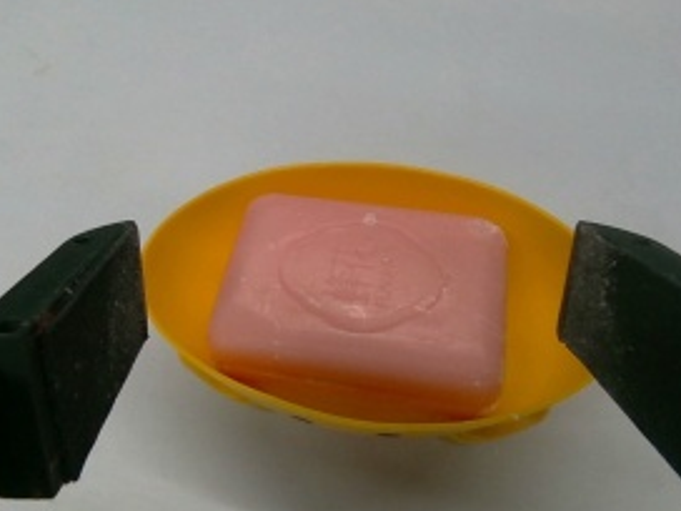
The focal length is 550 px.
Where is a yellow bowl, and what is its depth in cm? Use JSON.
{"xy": [191, 241], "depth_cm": 16.4}
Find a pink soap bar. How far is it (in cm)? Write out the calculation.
Pixel: (356, 326)
Edges: (222, 295), (505, 327)
Span in the image = sqrt((505 - 222)**2 + (327 - 295)**2) = 285 px
Physical span ~ 7.4 cm
Distance from the camera = focal length * physical span / span in the image = 550 * 7.4 / 285 = 14.3 cm
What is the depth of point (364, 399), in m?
0.138
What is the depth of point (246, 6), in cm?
30.3
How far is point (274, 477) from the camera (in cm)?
17.3
